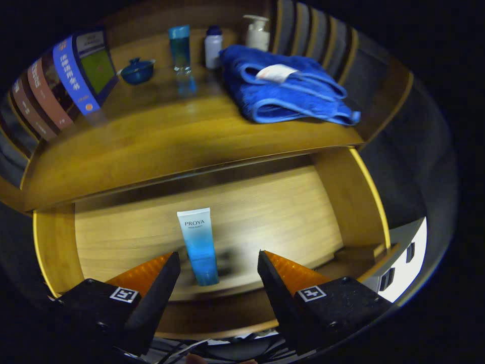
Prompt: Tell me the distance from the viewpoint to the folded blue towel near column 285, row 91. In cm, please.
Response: 14.7 cm from the camera.

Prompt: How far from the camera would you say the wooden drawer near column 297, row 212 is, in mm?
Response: Maybe 260 mm.

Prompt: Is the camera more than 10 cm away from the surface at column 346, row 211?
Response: yes

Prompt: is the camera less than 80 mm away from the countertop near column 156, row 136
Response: no

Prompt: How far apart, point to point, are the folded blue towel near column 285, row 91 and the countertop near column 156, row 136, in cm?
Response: It comes to 14.9 cm.

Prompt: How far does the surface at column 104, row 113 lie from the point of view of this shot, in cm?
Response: That's 17.0 cm.

